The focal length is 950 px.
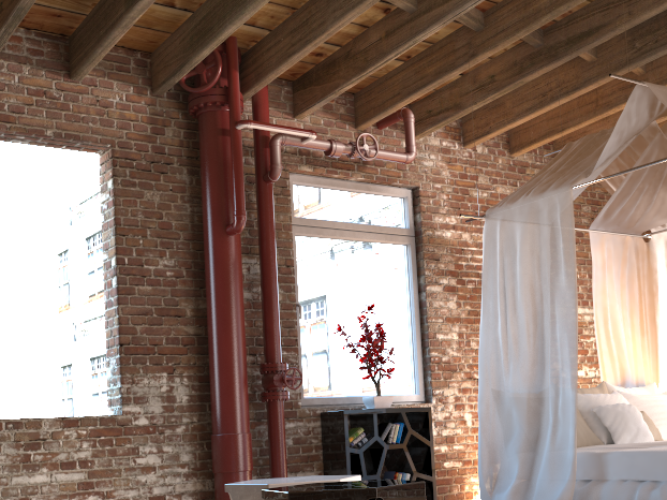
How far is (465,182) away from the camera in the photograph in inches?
328

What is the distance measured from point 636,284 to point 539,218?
176cm

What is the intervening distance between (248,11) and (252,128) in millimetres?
1504

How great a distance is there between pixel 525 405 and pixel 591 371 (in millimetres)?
3117

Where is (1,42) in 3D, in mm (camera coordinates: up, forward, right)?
(1222, 5779, -1979)

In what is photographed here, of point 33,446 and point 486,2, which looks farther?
point 486,2

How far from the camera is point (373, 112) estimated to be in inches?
297

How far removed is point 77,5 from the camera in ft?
19.8

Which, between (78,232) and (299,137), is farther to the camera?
(78,232)

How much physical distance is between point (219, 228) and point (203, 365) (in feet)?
3.12

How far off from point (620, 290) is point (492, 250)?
1514 millimetres

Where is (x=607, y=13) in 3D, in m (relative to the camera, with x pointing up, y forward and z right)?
(1.55, 6.51, 1.80)

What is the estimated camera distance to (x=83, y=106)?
6.37 meters

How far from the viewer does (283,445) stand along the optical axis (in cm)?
647

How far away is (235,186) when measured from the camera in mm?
6402

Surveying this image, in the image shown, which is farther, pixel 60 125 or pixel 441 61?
pixel 441 61

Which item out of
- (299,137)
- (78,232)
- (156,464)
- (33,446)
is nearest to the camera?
(33,446)

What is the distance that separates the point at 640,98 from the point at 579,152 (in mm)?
773

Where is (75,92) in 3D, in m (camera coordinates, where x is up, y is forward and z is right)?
(1.02, 6.35, -1.70)

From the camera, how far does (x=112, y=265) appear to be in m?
6.34

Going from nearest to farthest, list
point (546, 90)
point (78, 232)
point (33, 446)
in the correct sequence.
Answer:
point (33, 446), point (546, 90), point (78, 232)

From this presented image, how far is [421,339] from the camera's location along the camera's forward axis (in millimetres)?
7825

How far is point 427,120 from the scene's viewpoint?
25.9 feet
